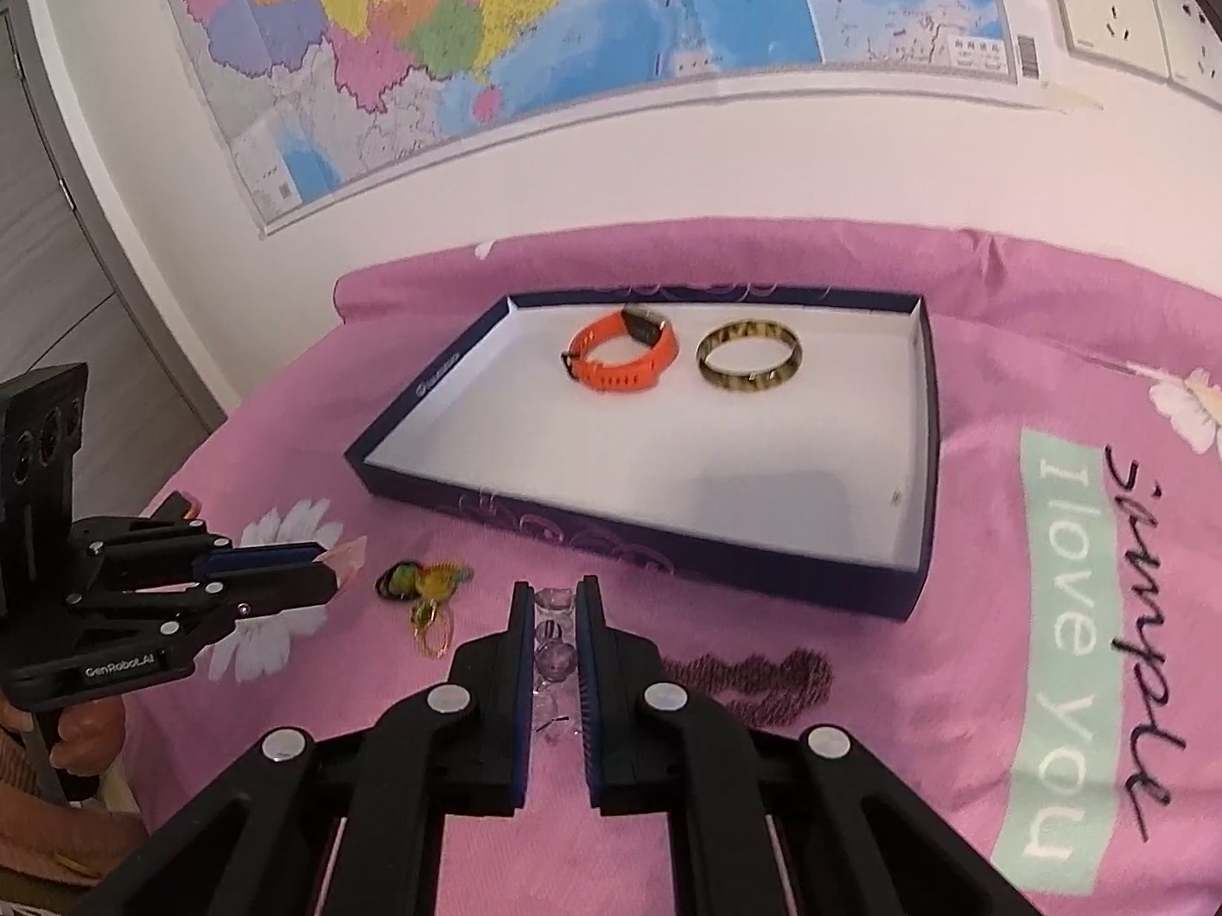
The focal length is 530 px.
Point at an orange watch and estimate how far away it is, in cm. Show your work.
Position in the image: (636, 322)
Edge pixels: (573, 379), (673, 329)
Span in pixels = √((673 - 573)² + (379 - 329)²) = 112 px
Actual span ≈ 6.6 cm
Distance = focal length · actual span / span in pixels = 530 · 6.6 / 112 = 31.2 cm
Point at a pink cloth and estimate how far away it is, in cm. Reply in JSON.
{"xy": [925, 709], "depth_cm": 12.9}
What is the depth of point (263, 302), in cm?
85.7
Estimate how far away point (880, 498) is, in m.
0.194
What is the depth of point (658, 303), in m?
0.333
